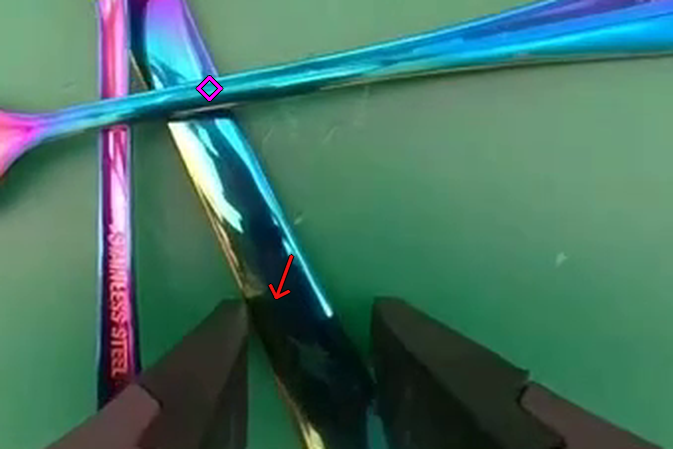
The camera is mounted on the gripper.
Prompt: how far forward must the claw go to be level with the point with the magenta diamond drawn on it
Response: 0.7cm

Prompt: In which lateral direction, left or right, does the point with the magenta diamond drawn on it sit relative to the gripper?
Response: left

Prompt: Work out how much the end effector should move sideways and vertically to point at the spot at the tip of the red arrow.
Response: left: 0.6cm and up: 0.9cm

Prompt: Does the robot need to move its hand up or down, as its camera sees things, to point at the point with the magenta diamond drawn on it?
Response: up

